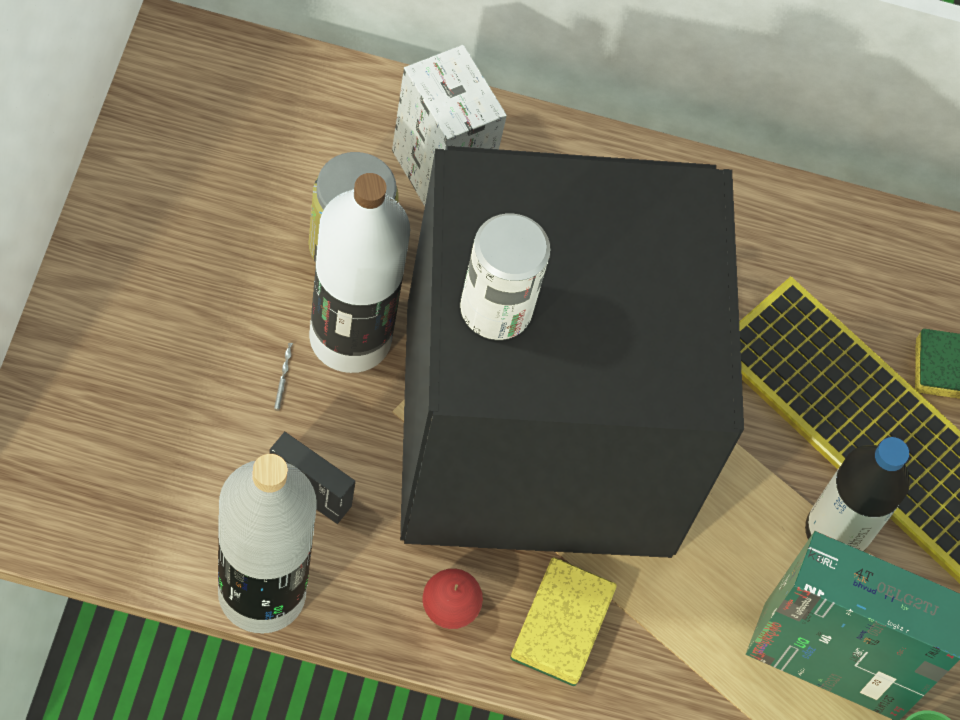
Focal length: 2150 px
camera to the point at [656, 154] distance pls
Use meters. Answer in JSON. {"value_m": 2.43}
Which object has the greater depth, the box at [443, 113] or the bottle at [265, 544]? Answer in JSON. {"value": "box"}
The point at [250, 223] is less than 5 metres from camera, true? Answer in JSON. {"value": true}
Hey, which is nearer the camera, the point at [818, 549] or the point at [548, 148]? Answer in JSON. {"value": "point at [818, 549]"}
